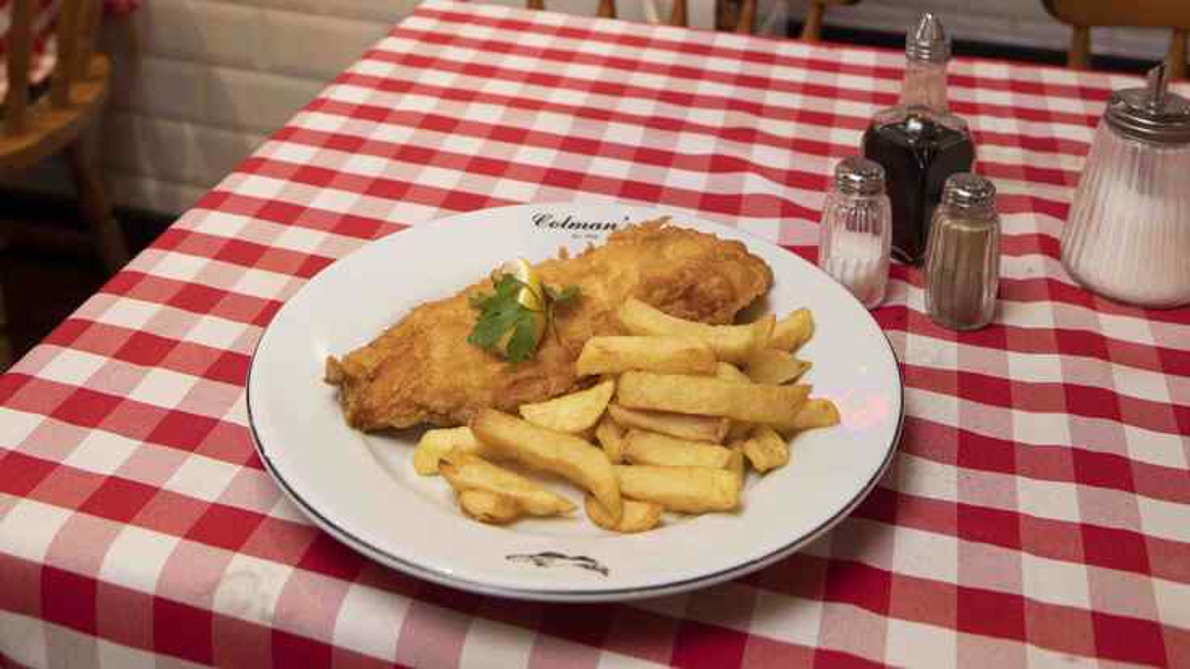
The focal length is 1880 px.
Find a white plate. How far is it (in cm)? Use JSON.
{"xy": [524, 548], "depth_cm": 79.5}
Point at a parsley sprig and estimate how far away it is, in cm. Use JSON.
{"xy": [514, 317], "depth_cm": 87.4}
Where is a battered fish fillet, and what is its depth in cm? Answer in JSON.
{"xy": [484, 378], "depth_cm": 88.0}
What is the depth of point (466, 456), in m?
0.837
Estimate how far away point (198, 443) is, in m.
0.897
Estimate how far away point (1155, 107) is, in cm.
95.5
